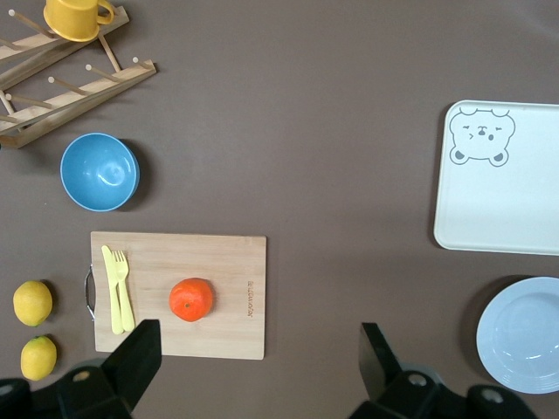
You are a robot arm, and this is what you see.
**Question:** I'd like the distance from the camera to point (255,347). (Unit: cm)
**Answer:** Around 64.3 cm.

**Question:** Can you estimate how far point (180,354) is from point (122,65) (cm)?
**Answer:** Roughly 55.0 cm.

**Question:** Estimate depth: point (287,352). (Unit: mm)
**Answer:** Its depth is about 651 mm.

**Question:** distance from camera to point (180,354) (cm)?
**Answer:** Point (180,354) sits about 65.1 cm away.

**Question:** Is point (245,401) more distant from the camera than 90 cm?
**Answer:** No.

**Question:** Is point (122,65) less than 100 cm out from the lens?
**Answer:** Yes.

